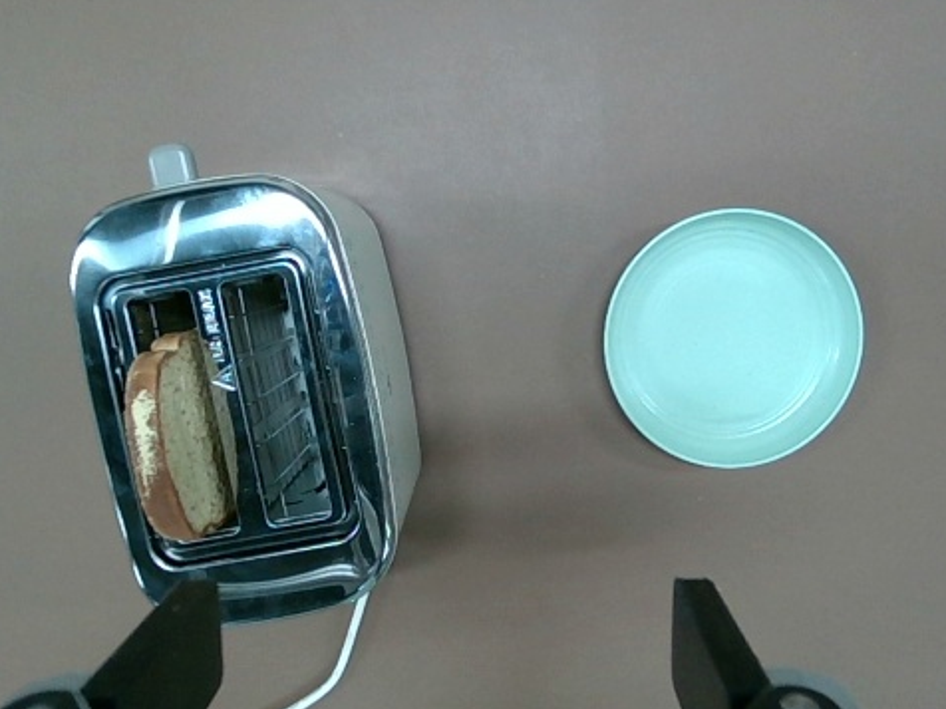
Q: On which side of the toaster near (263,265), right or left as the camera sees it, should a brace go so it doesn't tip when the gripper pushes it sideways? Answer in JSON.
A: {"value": "left"}
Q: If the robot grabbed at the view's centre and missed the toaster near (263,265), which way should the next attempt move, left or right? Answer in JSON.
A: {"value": "left"}
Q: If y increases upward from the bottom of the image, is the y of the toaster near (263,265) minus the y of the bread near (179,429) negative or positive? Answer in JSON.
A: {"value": "positive"}
